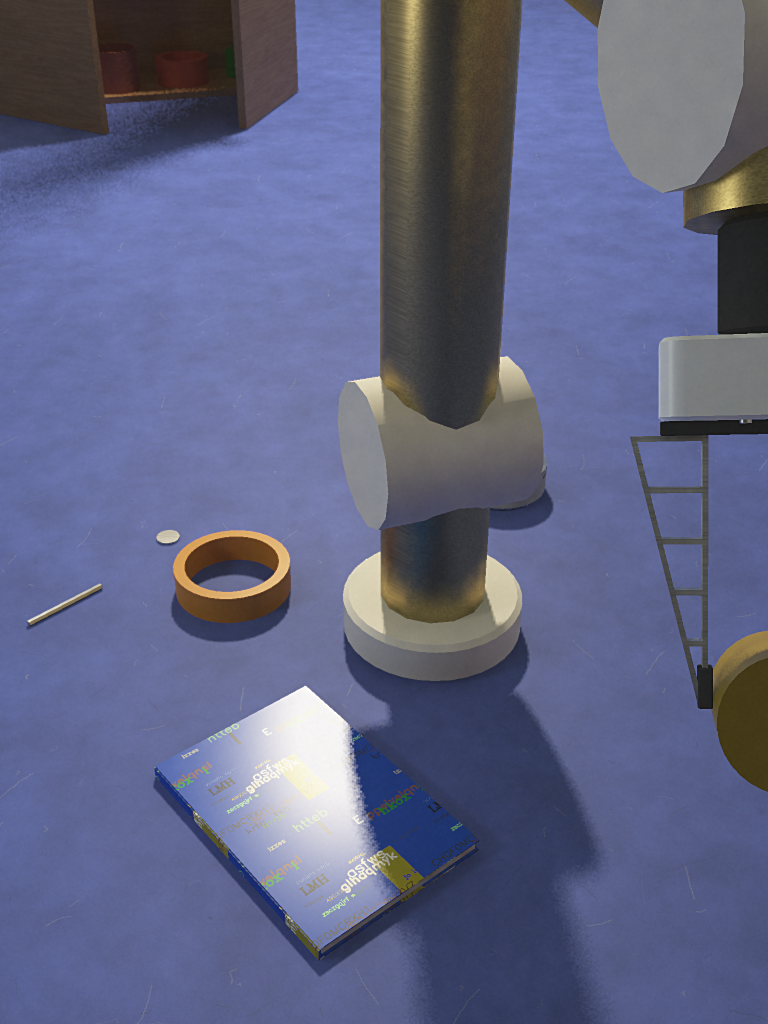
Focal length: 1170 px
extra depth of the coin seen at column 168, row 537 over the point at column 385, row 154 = 31.3 cm
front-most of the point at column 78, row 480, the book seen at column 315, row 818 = the book seen at column 315, row 818
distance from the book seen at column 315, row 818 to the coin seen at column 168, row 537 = 35.2 cm
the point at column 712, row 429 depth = 47.7 cm
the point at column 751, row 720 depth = 46.5 cm
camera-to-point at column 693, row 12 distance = 43.3 cm
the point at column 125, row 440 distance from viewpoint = 115.4 cm
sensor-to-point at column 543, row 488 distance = 106.4 cm
